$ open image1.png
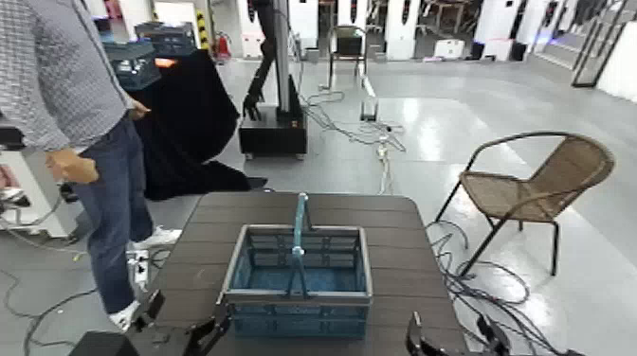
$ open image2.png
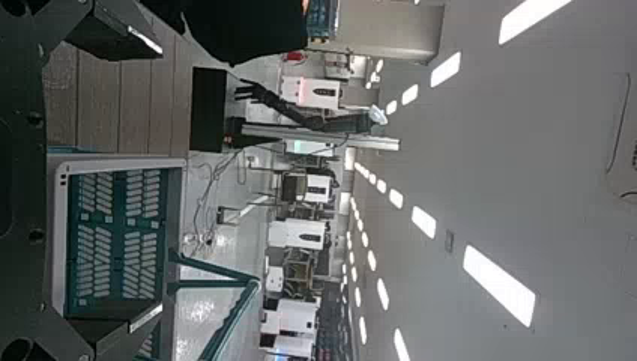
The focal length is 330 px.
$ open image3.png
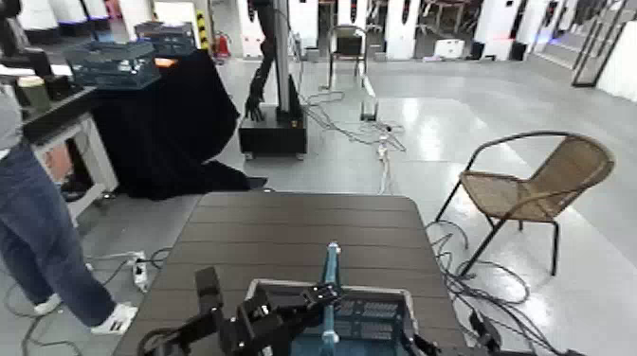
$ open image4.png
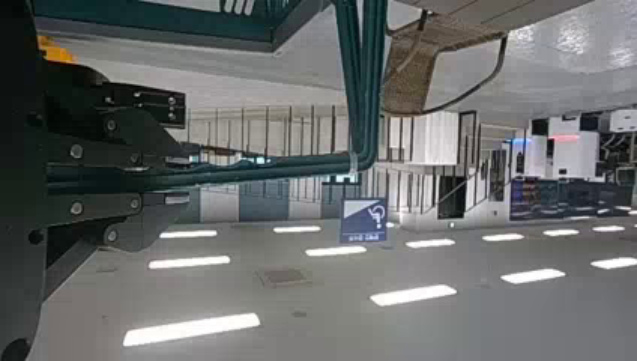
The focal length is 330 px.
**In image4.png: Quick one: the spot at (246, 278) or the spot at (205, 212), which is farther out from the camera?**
The spot at (205, 212).

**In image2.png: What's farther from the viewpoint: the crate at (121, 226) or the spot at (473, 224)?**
The spot at (473, 224).

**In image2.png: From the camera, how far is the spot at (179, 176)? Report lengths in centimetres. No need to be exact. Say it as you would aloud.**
Forty-one centimetres.

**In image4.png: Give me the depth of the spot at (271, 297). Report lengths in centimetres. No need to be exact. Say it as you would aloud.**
Four hundred four centimetres.

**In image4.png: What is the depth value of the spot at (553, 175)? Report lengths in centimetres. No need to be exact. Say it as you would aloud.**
Five hundred sixty-five centimetres.

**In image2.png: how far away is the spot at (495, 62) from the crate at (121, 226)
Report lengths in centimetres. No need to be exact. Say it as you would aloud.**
Three hundred ninety centimetres.

